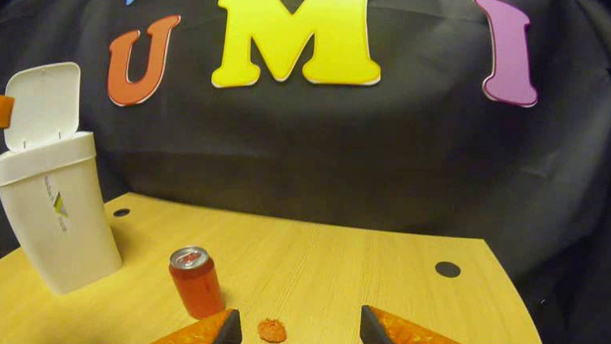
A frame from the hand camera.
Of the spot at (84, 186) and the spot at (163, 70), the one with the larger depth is the spot at (163, 70).
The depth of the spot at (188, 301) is 26 cm.
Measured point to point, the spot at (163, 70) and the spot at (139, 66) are 11 cm apart.
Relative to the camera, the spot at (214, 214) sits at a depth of 61 cm.
